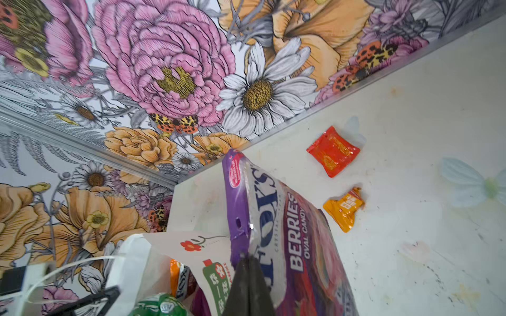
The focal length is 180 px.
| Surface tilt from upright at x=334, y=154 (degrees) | 77 degrees |
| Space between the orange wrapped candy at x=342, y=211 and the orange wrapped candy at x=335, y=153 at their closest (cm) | 5.3 cm |
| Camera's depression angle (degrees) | 43 degrees |
